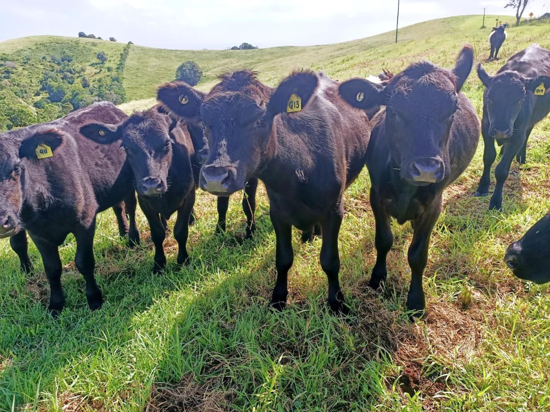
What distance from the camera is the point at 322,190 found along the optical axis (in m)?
3.04

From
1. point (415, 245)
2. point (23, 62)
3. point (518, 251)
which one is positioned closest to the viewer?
point (518, 251)

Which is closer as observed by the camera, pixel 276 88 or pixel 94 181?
pixel 276 88

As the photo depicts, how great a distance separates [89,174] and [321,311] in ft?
10.7

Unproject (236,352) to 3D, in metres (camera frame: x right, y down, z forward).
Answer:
(-0.34, 1.29, 2.95)

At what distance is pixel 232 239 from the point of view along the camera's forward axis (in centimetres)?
502

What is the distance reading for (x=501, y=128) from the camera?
4.73 meters

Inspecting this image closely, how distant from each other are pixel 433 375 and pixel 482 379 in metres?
0.34

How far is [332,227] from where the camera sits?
3.21m

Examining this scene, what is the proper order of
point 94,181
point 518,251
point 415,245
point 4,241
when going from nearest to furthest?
1. point 518,251
2. point 415,245
3. point 94,181
4. point 4,241

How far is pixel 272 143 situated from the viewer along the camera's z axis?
2.76 meters

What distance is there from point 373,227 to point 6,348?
14.3 ft

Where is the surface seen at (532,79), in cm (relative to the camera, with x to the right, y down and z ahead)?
(392, -193, 512)

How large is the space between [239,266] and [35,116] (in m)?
52.4

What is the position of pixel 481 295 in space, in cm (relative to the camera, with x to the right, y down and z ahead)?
(203, 88, 331)

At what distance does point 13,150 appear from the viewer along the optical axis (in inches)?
127

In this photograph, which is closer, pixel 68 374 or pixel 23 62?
pixel 68 374

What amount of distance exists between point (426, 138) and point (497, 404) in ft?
6.17

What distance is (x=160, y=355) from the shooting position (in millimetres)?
2914

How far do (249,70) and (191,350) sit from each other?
2.50m

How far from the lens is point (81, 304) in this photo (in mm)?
4012

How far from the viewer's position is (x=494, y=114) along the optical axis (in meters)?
4.93
